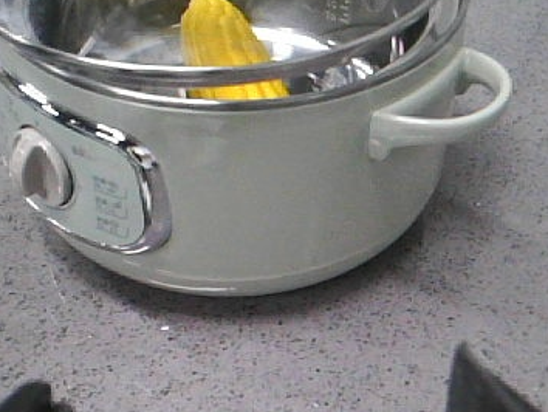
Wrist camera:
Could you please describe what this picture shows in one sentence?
A pale green electric cooker with a dial on its front and a yellow ear of corn inside sits on a speckled grey surface.

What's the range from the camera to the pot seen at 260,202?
335 mm

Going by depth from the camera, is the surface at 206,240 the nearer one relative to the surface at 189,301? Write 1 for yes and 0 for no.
1

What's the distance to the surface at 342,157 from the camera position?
334 mm

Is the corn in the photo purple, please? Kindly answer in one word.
Yellow

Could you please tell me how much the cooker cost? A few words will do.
Can't tell from the photo.

